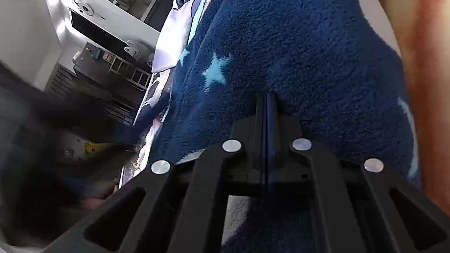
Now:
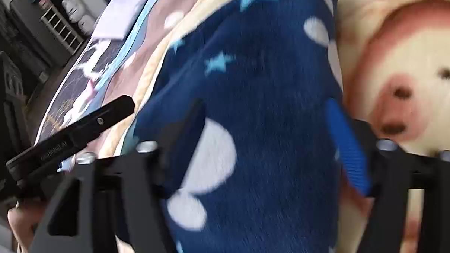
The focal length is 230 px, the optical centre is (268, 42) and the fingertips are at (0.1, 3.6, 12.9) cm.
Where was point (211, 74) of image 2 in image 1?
[211, 90]
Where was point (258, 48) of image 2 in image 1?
[255, 27]
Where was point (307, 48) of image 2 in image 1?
[324, 3]
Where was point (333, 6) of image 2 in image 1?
out of view
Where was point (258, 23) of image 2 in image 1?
out of view
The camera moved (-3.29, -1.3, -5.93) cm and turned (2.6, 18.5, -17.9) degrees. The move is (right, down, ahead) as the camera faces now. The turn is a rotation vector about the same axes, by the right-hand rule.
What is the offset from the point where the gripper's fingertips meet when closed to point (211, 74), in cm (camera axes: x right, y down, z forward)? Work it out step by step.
In image 1: (211, 90)
Lens distortion: small
With the camera's turn undone = (211, 90) rotated by (-2.6, -18.5, 17.9) degrees = (105, 73)
Shift in x = 105 − 211 = -106 px
Pixels from centre = 105 − 268 = -163 px
Depth = (focal length × move right − pixels from centre × move ahead) ÷ shift = (230 × (-3.29) − (-163) × (-5.93)) ÷ (-106) = (-756.7 − 966.59) ÷ (-106) = -1723.29 ÷ (-106) = 16.3 cm
Right of the camera = (x − centre x) × depth ÷ focal length = (211 − 268) × 16.3 ÷ 230 = -4.0 cm
Down from the camera = (y − centre y) × depth ÷ focal length = (74 − 42) × 16.3 ÷ 230 = 2.3 cm
From the fingertips = (right, down, depth) − fingertips = (-4.0, 2.3, 16.3) − (0.1, 3.6, 12.9) = (-4.1, -1.3, 3.4) cm
Would the fingertips close on that exact spot? no
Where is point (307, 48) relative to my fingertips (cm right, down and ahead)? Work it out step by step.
In image 1: (324, 3)
Lens distortion: small
With the camera's turn undone = (324, 3) rotated by (-2.6, -18.5, 17.9) degrees = (257, 22)
Shift in x = 257 − 307 = -50 px
Pixels from centre = 257 − 268 = -11 px
Depth = (focal length × move right − pixels from centre × move ahead) ÷ shift = (230 × (-3.29) − (-11) × (-5.93)) ÷ (-50) = (-756.7 − 65.23) ÷ (-50) = -821.93 ÷ (-50) = 16.4 cm
Right of the camera = (x − centre x) × depth ÷ focal length = (307 − 268) × 16.4 ÷ 230 = 2.8 cm
Down from the camera = (y − centre y) × depth ÷ focal length = (48 − 42) × 16.4 ÷ 230 = 0.4 cm
From the fingertips = (right, down, depth) − fingertips = (2.8, 0.4, 16.4) − (0.1, 3.6, 12.9) = (2.7, -3.2, 3.5) cm
Would the fingertips close on that exact spot? no
